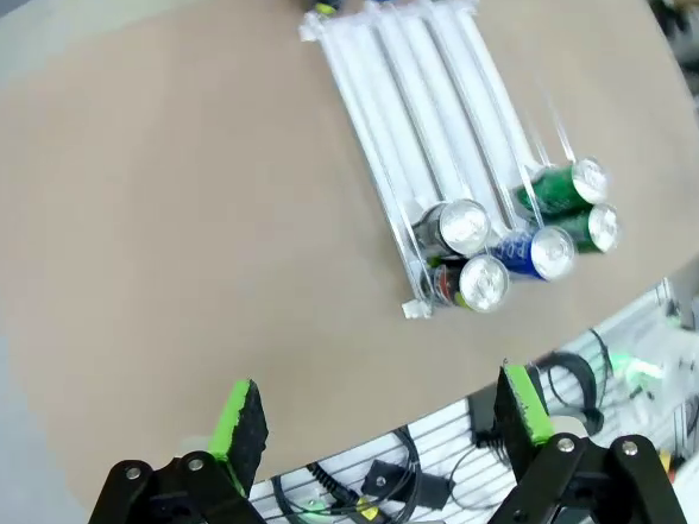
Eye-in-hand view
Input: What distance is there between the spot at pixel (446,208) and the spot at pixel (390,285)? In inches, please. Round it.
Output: 6 inches.
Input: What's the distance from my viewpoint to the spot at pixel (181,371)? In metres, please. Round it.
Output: 0.45 metres.
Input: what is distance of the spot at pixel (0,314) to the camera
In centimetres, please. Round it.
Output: 41 centimetres.
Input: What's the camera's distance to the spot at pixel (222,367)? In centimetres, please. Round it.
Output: 46 centimetres.
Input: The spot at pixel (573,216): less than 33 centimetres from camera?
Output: Nope.
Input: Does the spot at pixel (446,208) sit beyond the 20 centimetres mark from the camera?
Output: Yep.
